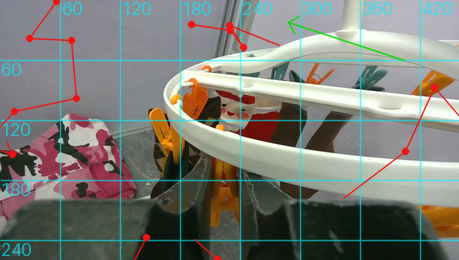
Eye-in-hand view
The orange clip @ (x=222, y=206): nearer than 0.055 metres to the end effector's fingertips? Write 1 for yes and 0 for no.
1
